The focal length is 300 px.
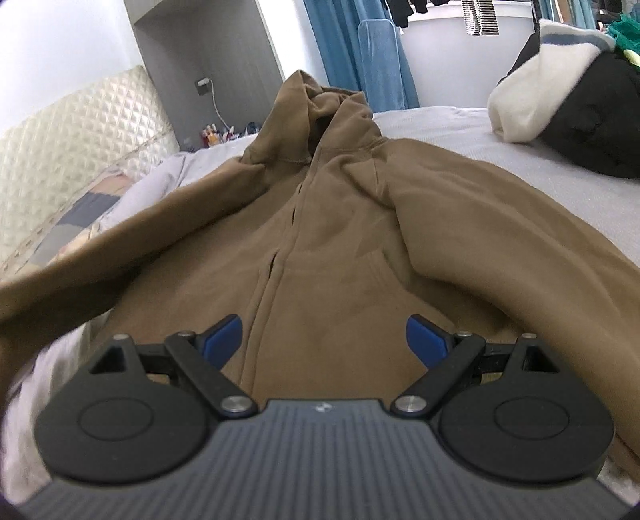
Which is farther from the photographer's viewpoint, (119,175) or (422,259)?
(119,175)

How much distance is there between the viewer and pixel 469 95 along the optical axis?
1.964 meters

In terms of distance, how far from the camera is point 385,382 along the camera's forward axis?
184mm

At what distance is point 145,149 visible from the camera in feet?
3.502

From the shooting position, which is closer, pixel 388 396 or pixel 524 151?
pixel 388 396

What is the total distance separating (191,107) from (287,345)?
1567 mm

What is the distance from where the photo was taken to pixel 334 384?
0.192 metres

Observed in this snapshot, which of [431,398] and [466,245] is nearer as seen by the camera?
[431,398]

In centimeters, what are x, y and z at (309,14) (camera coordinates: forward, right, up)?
(181.3, -12.0, 192.2)

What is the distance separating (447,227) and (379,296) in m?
0.081

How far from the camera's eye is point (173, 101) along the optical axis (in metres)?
1.228

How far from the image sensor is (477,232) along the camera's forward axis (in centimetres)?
21.4

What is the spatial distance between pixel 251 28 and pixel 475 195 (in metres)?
1.591

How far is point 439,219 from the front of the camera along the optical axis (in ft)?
0.791

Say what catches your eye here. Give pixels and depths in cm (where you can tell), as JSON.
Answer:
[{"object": "bed", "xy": [460, 128], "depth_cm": 52.4}, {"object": "hoodie", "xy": [344, 248]}]

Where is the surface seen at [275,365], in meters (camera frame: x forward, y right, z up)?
(0.215, -0.037, -0.085)

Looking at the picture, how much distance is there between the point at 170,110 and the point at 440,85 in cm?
196.8

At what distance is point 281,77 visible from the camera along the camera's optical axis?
4.595 ft
